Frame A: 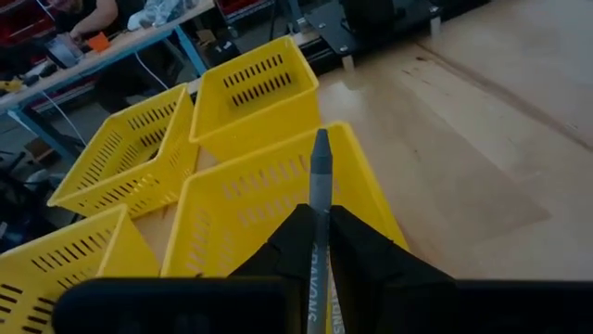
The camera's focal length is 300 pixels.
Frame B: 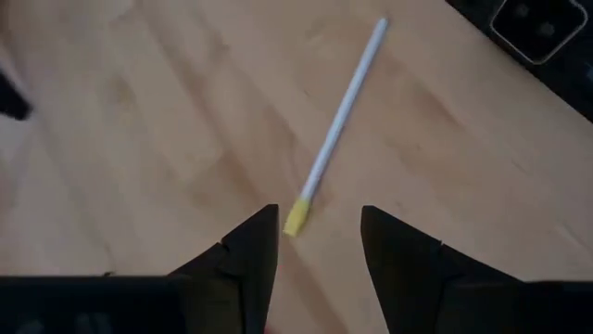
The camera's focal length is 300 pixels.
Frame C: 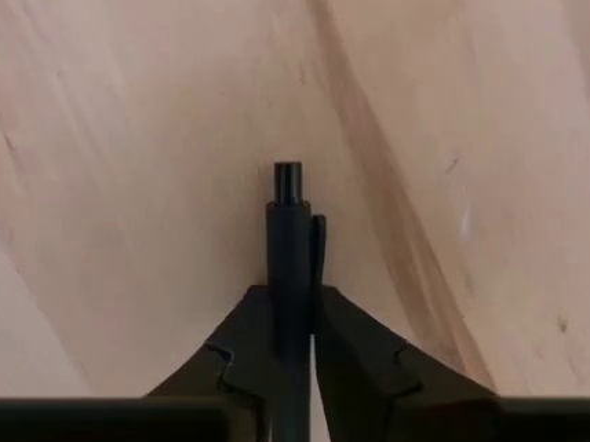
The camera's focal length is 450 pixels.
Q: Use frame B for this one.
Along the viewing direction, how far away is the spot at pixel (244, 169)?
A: 22.9 cm
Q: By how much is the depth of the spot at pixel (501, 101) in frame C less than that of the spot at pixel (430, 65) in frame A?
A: 20.2 cm
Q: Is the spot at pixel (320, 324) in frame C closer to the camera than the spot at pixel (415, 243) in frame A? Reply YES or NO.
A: YES
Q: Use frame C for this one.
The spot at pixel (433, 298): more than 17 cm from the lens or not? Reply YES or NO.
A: NO
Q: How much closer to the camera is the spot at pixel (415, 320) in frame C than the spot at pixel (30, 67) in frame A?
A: 201.1 cm
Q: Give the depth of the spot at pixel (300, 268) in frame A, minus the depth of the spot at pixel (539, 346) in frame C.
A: -4.6 cm
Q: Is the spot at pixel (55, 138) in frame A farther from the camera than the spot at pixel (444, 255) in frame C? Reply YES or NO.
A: YES
